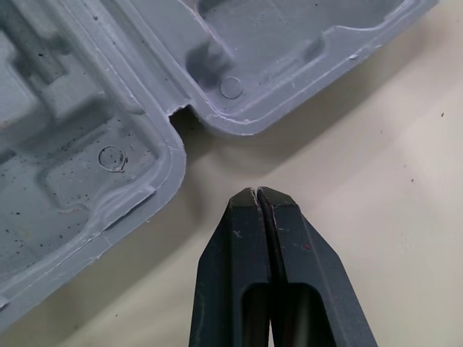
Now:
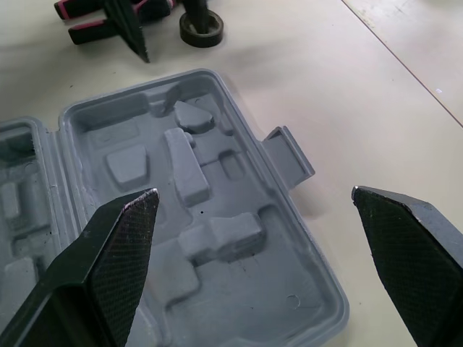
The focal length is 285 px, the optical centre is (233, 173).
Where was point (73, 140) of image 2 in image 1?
out of view
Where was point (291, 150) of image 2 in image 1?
out of view
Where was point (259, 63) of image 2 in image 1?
out of view
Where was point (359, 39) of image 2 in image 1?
out of view
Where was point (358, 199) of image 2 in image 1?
on the gripper
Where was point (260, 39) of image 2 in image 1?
out of view
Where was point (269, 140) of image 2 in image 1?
out of view
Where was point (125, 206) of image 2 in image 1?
on the gripper
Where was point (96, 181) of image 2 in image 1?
out of view
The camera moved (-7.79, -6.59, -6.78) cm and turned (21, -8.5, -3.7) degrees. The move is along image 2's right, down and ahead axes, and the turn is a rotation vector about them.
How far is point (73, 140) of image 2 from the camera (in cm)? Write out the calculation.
In image 1: out of view, so can't triangulate
Estimated depth ≈ 19.4 cm
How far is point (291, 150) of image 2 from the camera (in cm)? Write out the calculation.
In image 1: out of view, so can't triangulate
Estimated depth ≈ 18.4 cm
